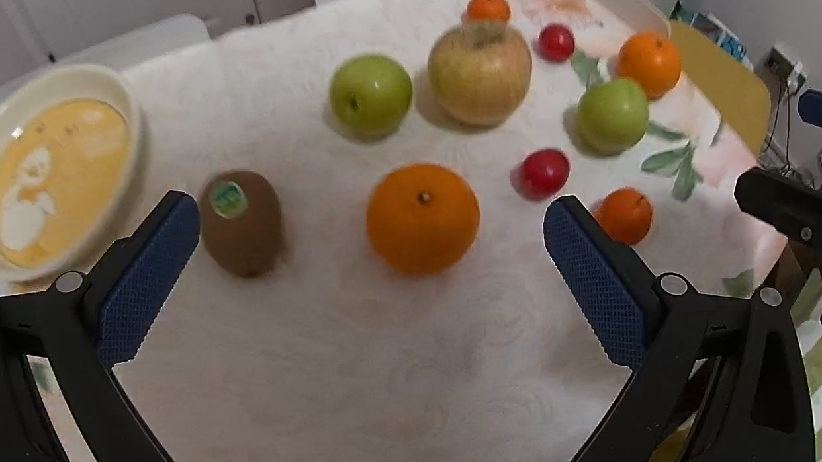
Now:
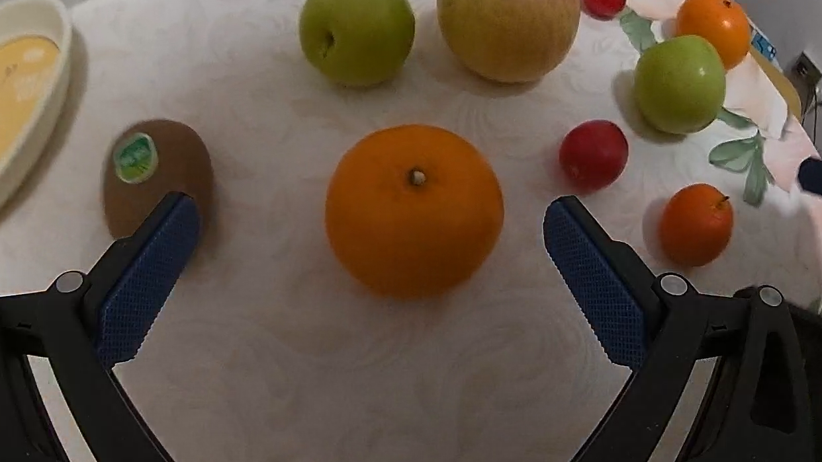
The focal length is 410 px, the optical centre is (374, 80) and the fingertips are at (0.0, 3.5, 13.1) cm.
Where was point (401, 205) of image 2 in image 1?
[415, 216]
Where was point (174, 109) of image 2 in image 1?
[235, 159]
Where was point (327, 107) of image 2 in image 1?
[354, 151]
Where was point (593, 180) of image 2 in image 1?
[544, 190]
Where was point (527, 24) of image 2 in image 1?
[491, 87]
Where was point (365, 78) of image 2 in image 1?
[380, 129]
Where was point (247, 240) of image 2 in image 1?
[310, 249]
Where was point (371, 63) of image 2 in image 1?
[385, 119]
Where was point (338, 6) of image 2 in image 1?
[359, 81]
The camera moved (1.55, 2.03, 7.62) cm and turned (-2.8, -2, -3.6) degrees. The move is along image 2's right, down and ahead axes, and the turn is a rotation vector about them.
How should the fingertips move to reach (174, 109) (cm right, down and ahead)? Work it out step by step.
Same point in image 1: (235, 159)
Lens distortion: too large to triangulate
Depth by eye ≈ 19.3 cm
Right of the camera ≈ -10.3 cm
Down from the camera ≈ 1.5 cm
From the fingertips = (right, down, depth) - fingertips = (-10.3, 1.5, 19.3) - (0.0, 3.5, 13.1) = (-10.3, -2.0, 6.2) cm
Would closing now pinch that exact spot? no
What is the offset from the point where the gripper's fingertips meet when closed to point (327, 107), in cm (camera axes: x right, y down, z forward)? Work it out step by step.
Same point in image 1: (354, 151)
Lens distortion: small
Corrected for the turn = (354, 151) rotated by (2.8, 2, 3.6) degrees = (365, 130)
Disparity in x = 365 - 327 = 38 px
Pixels from centre = 365 - 374 = -9 px
Depth = (focal length × move right - pixels from centre × move ahead) / disparity = (410 × 1.55 - (-9) × 7.62) / 38 = (635.5 - (-68.58)) / 38 = 704.08 / 38 = 18.5 cm
Right of the camera = (x - centre x) × depth / focal length = (327 - 374) × 18.5 / 410 = -2.1 cm
Down from the camera = (y - centre y) × depth / focal length = (107 - 80) × 18.5 / 410 = 1.2 cm
From the fingertips = (right, down, depth) - fingertips = (-2.1, 1.2, 18.5) - (0.0, 3.5, 13.1) = (-2.1, -2.3, 5.4) cm
Would closing now pinch that exact spot? no
